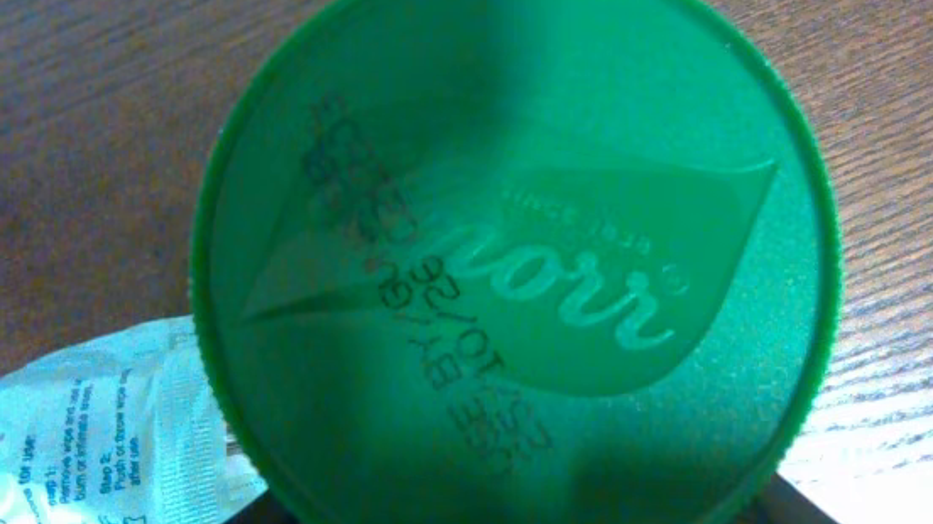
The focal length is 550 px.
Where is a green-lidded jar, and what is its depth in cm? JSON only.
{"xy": [516, 256], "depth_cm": 6.3}
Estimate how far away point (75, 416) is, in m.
0.102
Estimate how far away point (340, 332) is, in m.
0.062
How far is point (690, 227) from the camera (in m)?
0.063
